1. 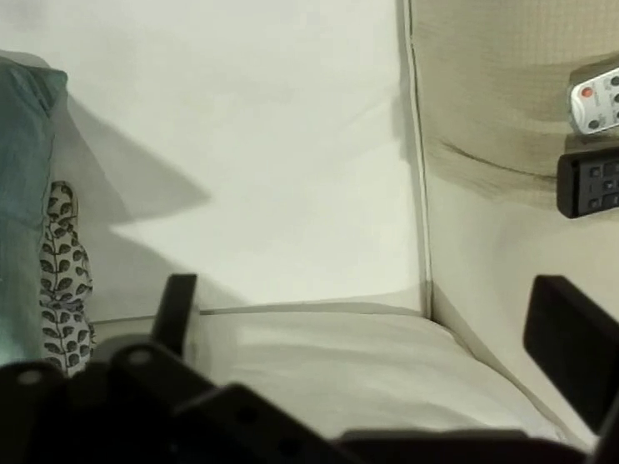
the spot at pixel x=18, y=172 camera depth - 56.4 cm
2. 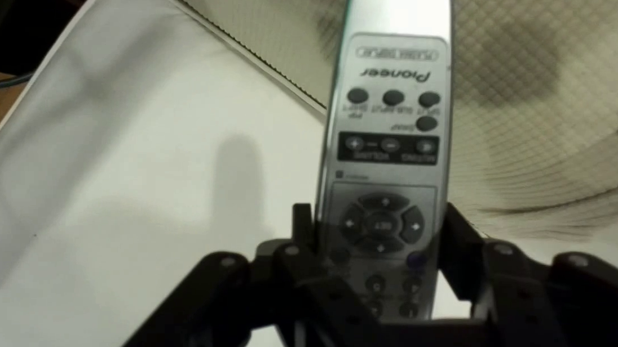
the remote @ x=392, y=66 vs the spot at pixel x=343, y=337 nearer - the spot at pixel x=343, y=337
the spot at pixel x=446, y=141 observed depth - 14.2 cm
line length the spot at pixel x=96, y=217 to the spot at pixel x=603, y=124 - 42.9 cm
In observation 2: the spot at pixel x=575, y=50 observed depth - 22.5 cm
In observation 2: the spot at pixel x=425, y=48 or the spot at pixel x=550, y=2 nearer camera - the spot at pixel x=425, y=48
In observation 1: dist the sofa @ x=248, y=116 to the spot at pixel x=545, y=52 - 31.2 cm
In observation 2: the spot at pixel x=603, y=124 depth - 23.9 cm
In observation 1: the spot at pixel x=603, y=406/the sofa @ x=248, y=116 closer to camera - the spot at pixel x=603, y=406
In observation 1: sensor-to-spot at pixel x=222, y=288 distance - 79.6 cm
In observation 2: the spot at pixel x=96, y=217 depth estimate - 41.7 cm
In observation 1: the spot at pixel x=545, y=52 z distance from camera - 52.4 cm
